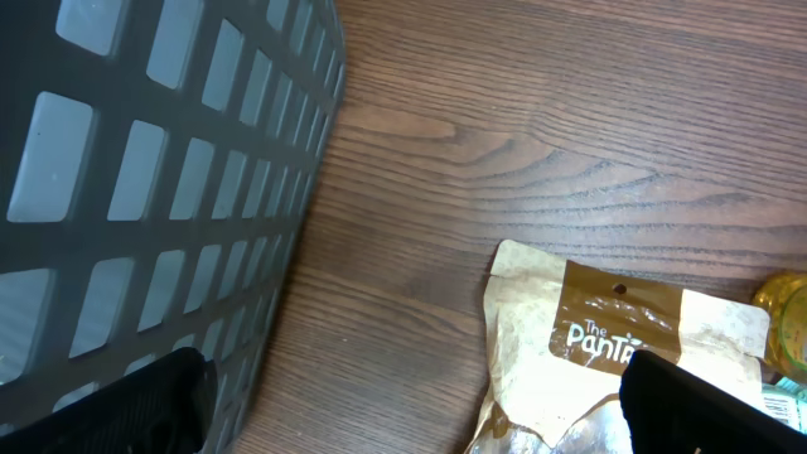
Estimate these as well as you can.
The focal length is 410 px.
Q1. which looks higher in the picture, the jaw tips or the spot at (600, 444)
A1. The jaw tips

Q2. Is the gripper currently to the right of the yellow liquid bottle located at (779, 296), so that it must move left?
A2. No

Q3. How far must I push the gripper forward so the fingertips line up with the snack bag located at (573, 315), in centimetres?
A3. 12.2 centimetres

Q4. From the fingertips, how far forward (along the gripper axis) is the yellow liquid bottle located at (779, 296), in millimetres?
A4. 120 millimetres

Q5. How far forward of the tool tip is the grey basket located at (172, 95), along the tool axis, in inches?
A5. 1.8 inches

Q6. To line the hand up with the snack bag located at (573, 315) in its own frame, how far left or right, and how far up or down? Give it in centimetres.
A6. 9.9 centimetres right; 8.0 centimetres down

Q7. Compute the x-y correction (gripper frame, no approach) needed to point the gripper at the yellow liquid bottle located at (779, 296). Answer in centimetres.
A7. 21.4 centimetres right; 6.5 centimetres down

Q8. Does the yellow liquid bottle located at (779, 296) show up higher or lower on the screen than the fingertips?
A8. Higher

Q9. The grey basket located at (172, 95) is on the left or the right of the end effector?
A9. Left

